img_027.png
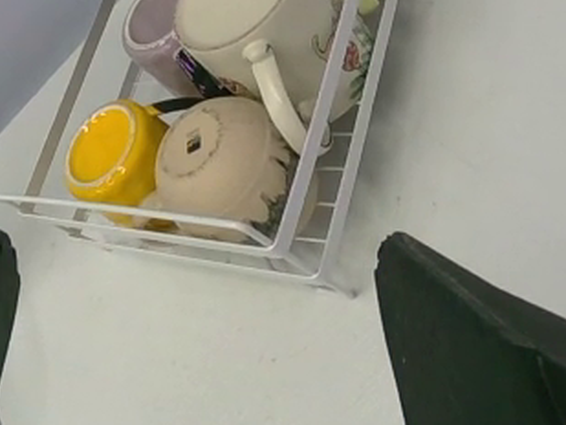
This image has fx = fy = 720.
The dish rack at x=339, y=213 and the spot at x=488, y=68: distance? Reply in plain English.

Somewhere around 15.5 cm.

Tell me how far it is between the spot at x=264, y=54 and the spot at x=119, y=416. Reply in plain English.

31.6 cm

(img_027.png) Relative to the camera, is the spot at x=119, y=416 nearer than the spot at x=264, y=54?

nope

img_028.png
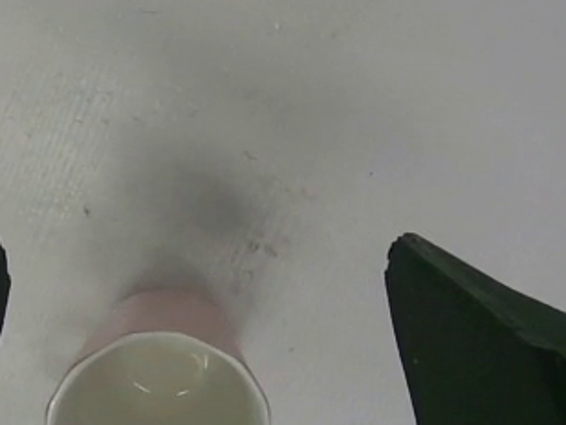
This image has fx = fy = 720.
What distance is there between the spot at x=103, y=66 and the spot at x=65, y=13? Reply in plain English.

Roughly 3.3 cm.

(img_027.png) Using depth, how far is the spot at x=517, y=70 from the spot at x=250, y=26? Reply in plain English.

That's roughly 19.6 cm.

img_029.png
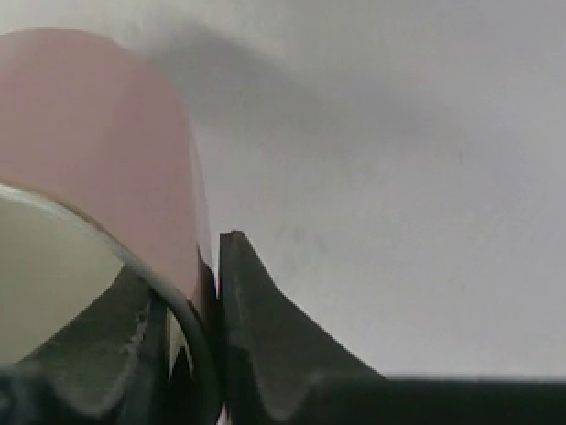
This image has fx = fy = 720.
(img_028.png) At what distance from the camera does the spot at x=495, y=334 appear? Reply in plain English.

The camera is 10.0 cm from the spot at x=495, y=334.

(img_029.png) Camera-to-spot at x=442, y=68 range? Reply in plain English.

28.6 cm.

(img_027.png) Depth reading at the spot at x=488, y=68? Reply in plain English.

51.9 cm or so.

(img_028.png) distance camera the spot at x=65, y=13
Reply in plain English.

I'd estimate 34.7 cm.

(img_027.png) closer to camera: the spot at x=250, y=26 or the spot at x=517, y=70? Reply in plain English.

Going with the spot at x=250, y=26.

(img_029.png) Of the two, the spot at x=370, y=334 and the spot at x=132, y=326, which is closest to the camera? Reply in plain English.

The spot at x=132, y=326, by the look of it.

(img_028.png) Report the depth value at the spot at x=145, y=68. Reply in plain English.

35.6 cm.

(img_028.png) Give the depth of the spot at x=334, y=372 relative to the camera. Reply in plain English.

It's roughly 38.7 cm from the lens.

